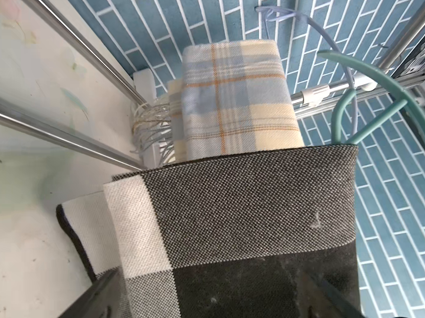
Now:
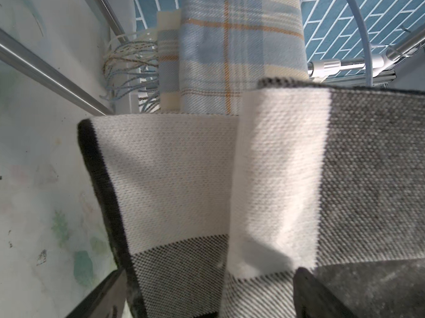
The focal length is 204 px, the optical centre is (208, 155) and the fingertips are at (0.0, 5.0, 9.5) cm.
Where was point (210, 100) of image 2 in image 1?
[208, 141]
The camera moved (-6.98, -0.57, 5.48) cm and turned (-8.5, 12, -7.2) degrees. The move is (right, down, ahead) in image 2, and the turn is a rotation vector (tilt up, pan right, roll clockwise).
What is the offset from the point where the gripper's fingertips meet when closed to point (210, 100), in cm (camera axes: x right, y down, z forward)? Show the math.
Same point in image 1: (208, 141)
Lens distortion: small
Without the rotation = (208, 141) rotated by (8.5, -12, 7.2) degrees = (168, 107)
Shift in x = 168 - 210 = -42 px
Pixels from centre = 168 - 208 = -40 px
Depth = (focal length * move right - pixels from centre * move ahead) / shift = (204 * (-6.98) - (-40) * 5.48) / (-42) = (-1423.92 - (-219.2)) / (-42) = -1204.72 / (-42) = 28.7 cm
Right of the camera: about 0.2 cm
Down from the camera: about -7.3 cm
From the fingertips = (right, down, depth) - fingertips = (0.2, -7.3, 28.7) - (0.0, 5.0, 9.5) = (0.2, -12.3, 19.2) cm
Between the fingers? no
